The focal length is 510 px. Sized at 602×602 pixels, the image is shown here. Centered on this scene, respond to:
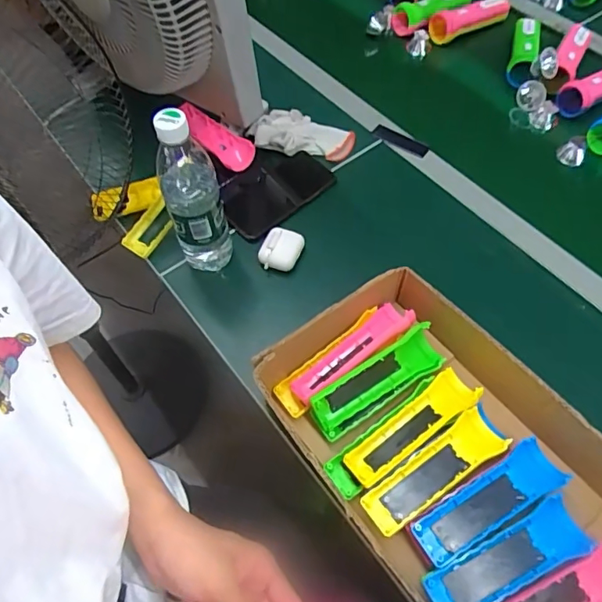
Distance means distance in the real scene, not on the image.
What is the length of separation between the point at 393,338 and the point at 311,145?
37.0 centimetres

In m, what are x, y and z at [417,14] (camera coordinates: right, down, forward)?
(0.228, -0.562, 1.002)

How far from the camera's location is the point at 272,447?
131.3 cm

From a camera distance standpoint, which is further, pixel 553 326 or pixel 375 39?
pixel 375 39

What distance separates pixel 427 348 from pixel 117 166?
649 millimetres

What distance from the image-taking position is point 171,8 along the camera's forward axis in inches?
23.30

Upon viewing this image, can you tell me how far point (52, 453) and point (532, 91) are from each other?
0.891 meters

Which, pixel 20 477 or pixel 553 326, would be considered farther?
pixel 553 326

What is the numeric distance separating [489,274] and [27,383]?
1.799 feet

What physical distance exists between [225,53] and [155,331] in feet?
3.398

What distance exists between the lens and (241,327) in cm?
66.1

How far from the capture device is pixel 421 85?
1044 millimetres

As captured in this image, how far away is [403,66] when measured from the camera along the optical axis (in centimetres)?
104.3

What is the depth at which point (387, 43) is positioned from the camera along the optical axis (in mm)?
1030

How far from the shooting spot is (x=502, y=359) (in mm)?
523

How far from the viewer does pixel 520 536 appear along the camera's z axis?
0.483 meters

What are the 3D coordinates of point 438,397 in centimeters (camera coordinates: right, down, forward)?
(14.8, 10.4, 55.3)

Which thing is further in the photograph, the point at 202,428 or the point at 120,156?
the point at 202,428

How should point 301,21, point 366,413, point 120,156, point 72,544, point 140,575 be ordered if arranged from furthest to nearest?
1. point 301,21
2. point 120,156
3. point 366,413
4. point 140,575
5. point 72,544

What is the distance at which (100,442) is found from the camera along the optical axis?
401 millimetres

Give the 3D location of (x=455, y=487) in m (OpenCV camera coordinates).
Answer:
(0.150, 0.181, 0.496)

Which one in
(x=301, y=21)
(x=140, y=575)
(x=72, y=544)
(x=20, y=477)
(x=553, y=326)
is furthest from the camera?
(x=301, y=21)

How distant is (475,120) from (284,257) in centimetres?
53.2
